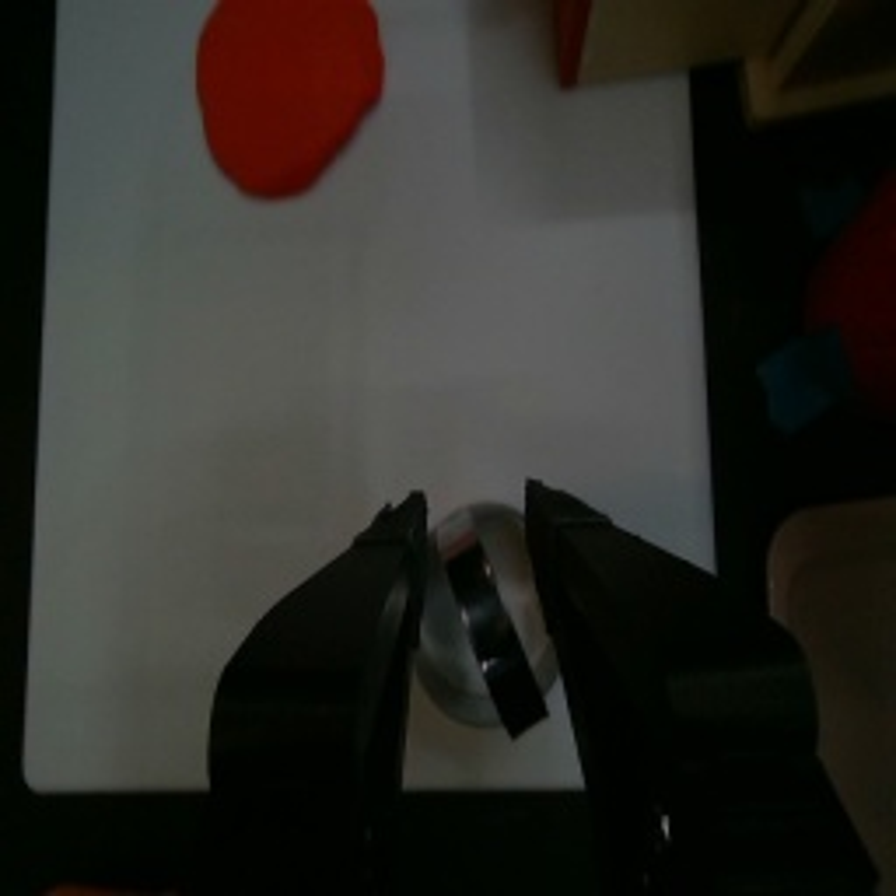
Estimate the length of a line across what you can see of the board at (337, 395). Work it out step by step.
Actual size ≈ 27.8 cm
Edge pixels: (40, 395), (705, 395)
Size in pixels = 705 - 40 = 665 px
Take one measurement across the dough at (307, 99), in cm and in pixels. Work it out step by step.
Actual size ≈ 7.5 cm
Edge pixels: (201, 99), (376, 99)
Size in pixels = 376 - 201 = 175 px
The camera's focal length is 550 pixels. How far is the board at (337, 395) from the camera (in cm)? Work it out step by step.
Depth = focal length · actual size / size in pixels = 550 · 27.8 / 665 = 23.0 cm
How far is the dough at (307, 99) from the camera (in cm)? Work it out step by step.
Depth = focal length · actual size / size in pixels = 550 · 7.5 / 175 = 23.6 cm
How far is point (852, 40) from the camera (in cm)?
20.4
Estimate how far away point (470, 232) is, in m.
0.23
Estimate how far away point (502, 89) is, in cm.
23.5
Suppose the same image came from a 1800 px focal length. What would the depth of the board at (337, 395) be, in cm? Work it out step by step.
Depth = focal length · actual size / size in pixels = 1800 · 27.8 / 665 = 75.2 cm
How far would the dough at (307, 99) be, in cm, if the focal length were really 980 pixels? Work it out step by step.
Depth = focal length · actual size / size in pixels = 980 · 7.5 / 175 = 42.0 cm
